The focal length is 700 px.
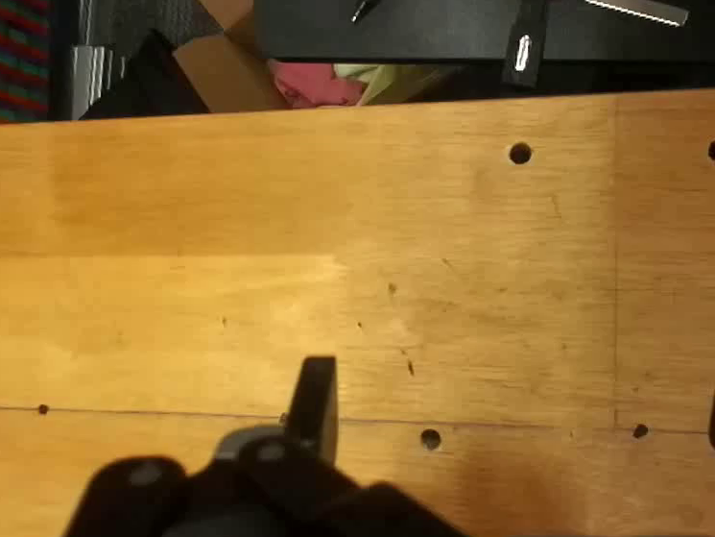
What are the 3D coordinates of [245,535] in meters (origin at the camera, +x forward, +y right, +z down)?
(0.113, -0.018, 0.043)

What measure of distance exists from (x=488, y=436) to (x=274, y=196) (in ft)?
0.471

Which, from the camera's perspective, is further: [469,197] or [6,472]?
[6,472]

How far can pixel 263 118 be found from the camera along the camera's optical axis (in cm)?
32.3

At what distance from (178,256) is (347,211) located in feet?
0.276

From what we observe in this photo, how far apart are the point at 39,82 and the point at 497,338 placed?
111.8 cm

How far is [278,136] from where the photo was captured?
0.321 m

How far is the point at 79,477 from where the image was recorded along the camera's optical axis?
35.2cm

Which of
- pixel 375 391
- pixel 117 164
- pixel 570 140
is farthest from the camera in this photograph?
pixel 117 164

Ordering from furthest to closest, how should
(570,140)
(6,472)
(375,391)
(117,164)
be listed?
1. (6,472)
2. (117,164)
3. (375,391)
4. (570,140)

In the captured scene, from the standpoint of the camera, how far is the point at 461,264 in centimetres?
30.4

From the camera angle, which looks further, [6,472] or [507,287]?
[6,472]

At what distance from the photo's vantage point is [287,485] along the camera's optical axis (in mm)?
106

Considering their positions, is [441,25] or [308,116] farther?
[441,25]

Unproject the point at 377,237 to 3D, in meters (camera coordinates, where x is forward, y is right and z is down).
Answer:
(0.312, 0.009, -0.014)

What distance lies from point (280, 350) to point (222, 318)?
0.032 m

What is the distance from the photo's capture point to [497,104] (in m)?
0.298

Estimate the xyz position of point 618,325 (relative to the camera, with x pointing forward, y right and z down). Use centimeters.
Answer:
(28.9, 10.9, 2.4)

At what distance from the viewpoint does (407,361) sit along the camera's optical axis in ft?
1.021

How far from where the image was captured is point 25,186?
0.352 meters

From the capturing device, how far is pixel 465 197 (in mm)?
302

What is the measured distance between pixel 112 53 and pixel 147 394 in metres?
1.054

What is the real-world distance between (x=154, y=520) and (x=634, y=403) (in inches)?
9.45
